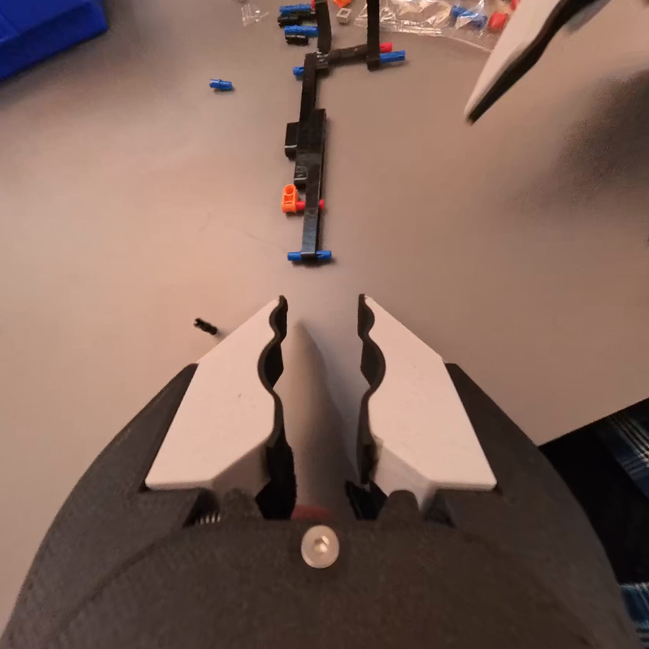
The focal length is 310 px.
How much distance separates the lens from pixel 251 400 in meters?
0.080

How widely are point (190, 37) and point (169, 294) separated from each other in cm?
21.6

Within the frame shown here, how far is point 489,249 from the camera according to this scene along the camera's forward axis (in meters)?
0.159

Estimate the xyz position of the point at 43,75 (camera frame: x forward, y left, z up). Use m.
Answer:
(0.266, 0.238, 0.210)

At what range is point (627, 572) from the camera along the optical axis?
0.136 meters

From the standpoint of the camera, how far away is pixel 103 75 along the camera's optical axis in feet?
0.826

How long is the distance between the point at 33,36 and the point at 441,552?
413 millimetres

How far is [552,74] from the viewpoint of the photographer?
181 millimetres

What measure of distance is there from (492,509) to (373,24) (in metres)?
0.265

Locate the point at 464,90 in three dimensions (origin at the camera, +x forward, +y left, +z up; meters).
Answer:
(0.188, -0.083, 0.139)

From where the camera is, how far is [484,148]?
0.575 feet

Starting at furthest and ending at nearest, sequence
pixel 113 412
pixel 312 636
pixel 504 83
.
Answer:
1. pixel 113 412
2. pixel 504 83
3. pixel 312 636

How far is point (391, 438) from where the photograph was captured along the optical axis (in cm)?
7.0

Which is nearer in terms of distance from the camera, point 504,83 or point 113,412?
point 504,83

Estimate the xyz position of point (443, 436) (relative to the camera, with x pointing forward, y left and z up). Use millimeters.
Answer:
(71, -27, -26)

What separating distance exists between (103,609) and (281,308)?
0.312 feet

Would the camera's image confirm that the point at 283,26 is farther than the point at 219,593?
Yes

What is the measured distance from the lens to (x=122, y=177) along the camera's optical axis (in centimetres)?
21.7

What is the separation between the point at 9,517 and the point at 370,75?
1.091 feet

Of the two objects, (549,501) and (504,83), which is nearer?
(549,501)

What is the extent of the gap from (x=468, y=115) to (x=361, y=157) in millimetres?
71

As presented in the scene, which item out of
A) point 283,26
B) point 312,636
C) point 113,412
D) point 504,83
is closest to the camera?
point 312,636

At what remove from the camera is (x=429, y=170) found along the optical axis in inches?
6.98
